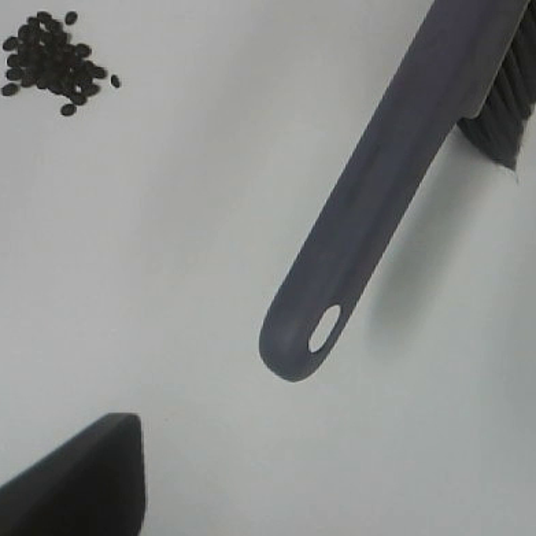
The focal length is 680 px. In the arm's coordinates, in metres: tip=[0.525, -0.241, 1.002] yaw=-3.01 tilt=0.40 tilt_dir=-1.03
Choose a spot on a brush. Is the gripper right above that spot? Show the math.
Brush: at (474, 70)
Where the gripper would land: (428, 337)
Error right in the image ≈ 0.023 m
Error up in the image ≈ 0.122 m
Image right, in the arm's axes = (cos(yaw), sin(yaw)) = (cos(-3.01), sin(-3.01)) = (-0.991, -0.131)
Image up, in the arm's axes = (-sin(yaw), cos(yaw)) = (0.131, -0.991)
Move = error right · image right + error up · image up = 0.023 · (-0.991, -0.131) + 0.122 · (0.131, -0.991) = (-0.007, -0.124) m
New position = tip + move = (0.525, -0.241) + (-0.007, -0.124) = (0.518, -0.365) m
Length of the move = √((-0.007)² + (-0.124)²) = 0.124 m
Lined up (within 0.02 m)? 0.124 ≥ 0.02, so no
